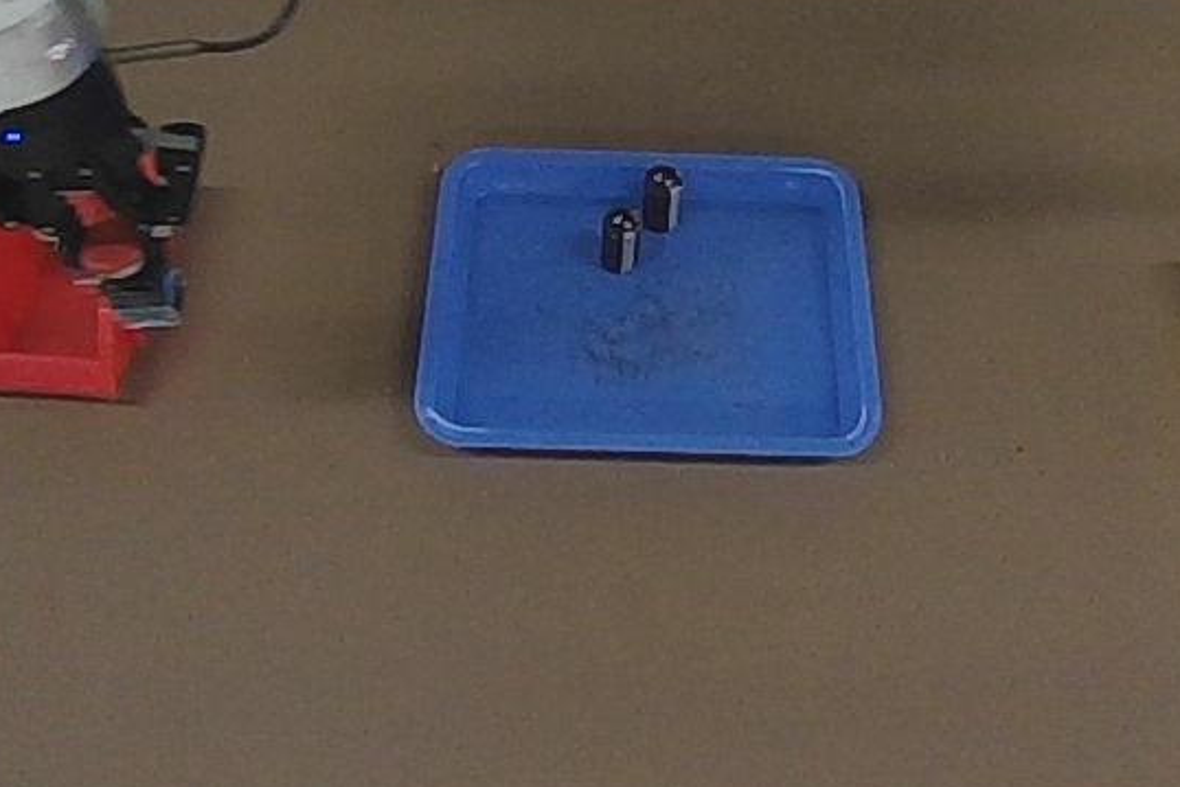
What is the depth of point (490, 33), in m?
1.204
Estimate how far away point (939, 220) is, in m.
1.094
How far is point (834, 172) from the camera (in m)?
1.086
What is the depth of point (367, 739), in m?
0.849
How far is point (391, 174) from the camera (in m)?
1.108
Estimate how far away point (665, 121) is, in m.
1.145
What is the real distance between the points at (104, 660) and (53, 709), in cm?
4.0
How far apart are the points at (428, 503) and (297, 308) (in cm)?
19.6
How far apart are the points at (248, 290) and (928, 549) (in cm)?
54.1
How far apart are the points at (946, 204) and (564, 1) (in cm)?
38.9
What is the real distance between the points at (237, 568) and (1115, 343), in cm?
66.2
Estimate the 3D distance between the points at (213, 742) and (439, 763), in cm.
14.3
